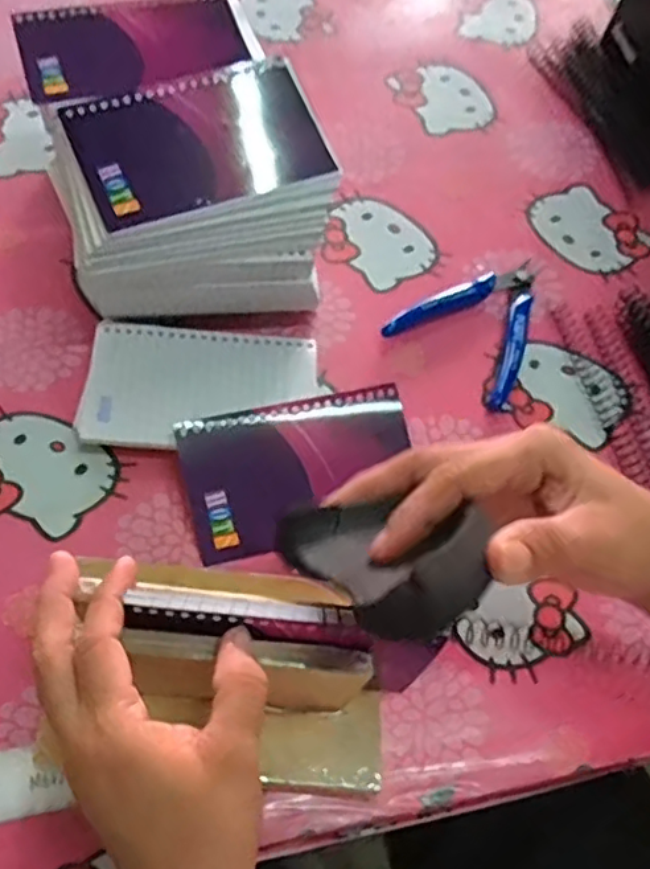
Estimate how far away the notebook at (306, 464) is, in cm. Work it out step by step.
Edge pixels: (182, 490), (410, 442)
Actual size across the view ≈ 13.0 cm
Size in pixels = sqrt((410 - 182)^2 + (490 - 442)^2) = 233 px
Focal length ≈ 740 px
Distance = focal length * actual size / size in pixels = 740 * 13.0 / 233 = 41.3 cm
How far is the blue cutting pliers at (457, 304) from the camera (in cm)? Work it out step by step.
Edge pixels: (381, 335), (527, 335)
Actual size across the view ≈ 9.4 cm
Size in pixels = 527 - 381 = 146 px
Distance = focal length * actual size / size in pixels = 740 * 9.4 / 146 = 47.6 cm
